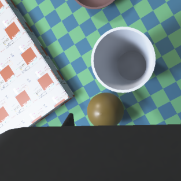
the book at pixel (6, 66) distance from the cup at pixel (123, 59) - 20 centimetres
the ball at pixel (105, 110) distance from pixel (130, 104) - 6 centimetres
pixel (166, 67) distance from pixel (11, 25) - 26 centimetres
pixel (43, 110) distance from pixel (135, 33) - 20 centimetres
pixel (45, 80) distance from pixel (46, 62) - 3 centimetres
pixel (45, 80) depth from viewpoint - 33 centimetres
